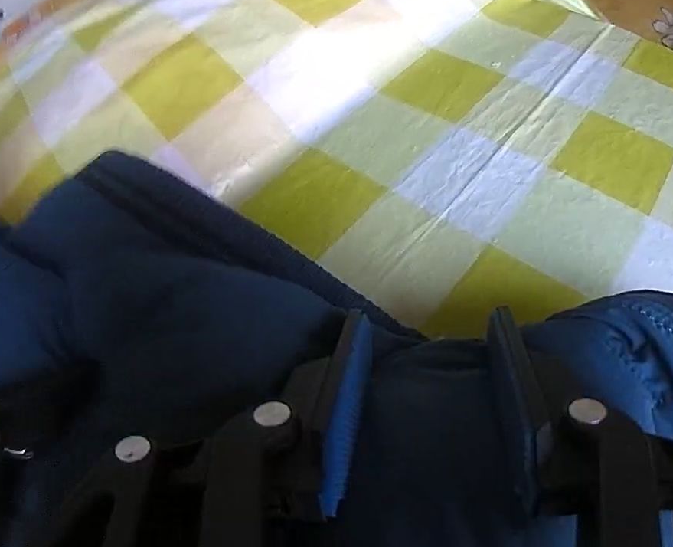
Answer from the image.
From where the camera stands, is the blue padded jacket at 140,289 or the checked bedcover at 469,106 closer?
The blue padded jacket
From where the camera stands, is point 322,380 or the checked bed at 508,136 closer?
Point 322,380
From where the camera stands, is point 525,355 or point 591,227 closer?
Point 525,355
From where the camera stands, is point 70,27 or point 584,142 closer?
Point 584,142
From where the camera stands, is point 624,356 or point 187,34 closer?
Point 624,356
